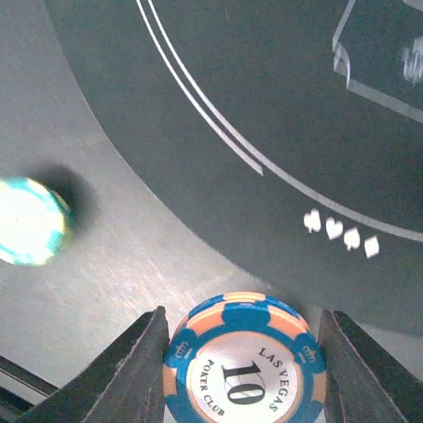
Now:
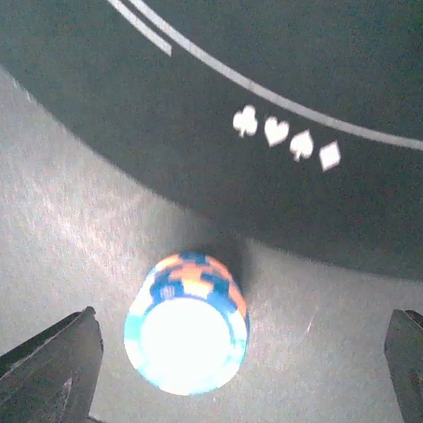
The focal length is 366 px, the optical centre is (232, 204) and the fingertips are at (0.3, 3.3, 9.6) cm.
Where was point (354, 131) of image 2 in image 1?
[389, 230]
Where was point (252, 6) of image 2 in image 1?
[319, 144]
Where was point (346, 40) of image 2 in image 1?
[382, 168]
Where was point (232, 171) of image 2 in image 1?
[302, 256]
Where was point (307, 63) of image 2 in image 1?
[355, 183]
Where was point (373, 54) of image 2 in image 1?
[401, 178]
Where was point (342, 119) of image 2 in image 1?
[380, 221]
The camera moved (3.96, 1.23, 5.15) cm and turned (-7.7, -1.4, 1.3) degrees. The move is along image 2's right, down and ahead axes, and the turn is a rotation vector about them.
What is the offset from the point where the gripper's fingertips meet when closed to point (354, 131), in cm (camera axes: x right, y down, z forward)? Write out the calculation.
Same point in image 1: (389, 230)
Lens distortion: small
Without the rotation = (389, 230) rotated by (7.7, 1.4, -1.3) degrees = (400, 177)
Parallax in x = 400 - 354 = 46 px
Pixels from centre = 400 - 232 = 168 px
Depth = (focal length · move right - pixels from centre · move ahead) / parallax = (366 · 3.96 - 168 · 5.15) / 46 = (1449.36 - 865.2) / 46 = 584.16 / 46 = 12.7 cm
Right of the camera = (x - centre x) · depth / focal length = (354 - 232) · 12.7 / 366 = 4.2 cm
Down from the camera = (y - centre y) · depth / focal length = (131 - 204) · 12.7 / 366 = -2.5 cm
From the fingertips = (right, down, depth) - fingertips = (4.2, -2.5, 12.7) - (0.3, 3.3, 9.6) = (3.9, -5.8, 3.1) cm
Would the fingertips close on that exact spot? no
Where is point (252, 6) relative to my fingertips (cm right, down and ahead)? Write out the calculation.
Same point in image 1: (319, 144)
Lens distortion: small
Without the rotation = (319, 144) rotated by (7.7, 1.4, -1.3) degrees = (329, 89)
Parallax in y = 89 - 6 = 83 px
Pixels from centre = 89 - 204 = -115 px
Depth = (focal length · move down - pixels from centre · move ahead) / parallax = (366 · 1.23 - (-115) · 5.15) / 83 = (450.18 - (-592.25)) / 83 = 1042.43 / 83 = 12.6 cm
Right of the camera = (x - centre x) · depth / focal length = (252 - 232) · 12.6 / 366 = 0.7 cm
Down from the camera = (y - centre y) · depth / focal length = (6 - 204) · 12.6 / 366 = -6.8 cm
From the fingertips = (right, down, depth) - fingertips = (0.7, -6.8, 12.6) - (0.3, 3.3, 9.6) = (0.4, -10.1, 3.0) cm
Would the fingertips close on that exact spot? no
